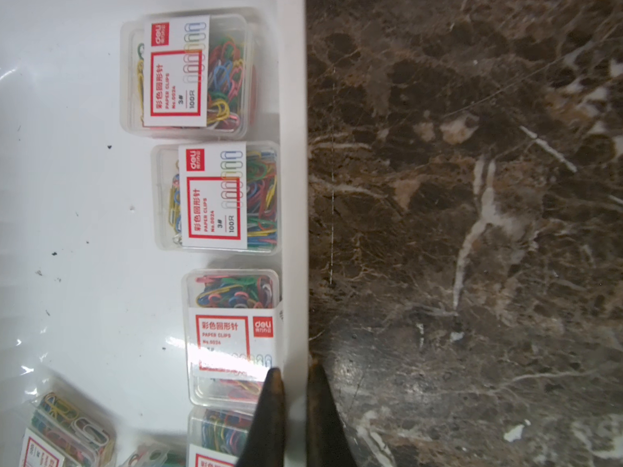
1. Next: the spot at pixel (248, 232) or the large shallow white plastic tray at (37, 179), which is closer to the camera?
the spot at pixel (248, 232)
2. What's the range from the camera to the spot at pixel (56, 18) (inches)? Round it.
about 5 in
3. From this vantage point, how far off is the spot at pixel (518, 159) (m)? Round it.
about 0.13 m
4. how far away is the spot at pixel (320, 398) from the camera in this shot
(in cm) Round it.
about 8 cm
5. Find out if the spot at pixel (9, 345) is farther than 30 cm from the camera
no
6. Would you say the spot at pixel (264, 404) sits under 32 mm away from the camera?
no
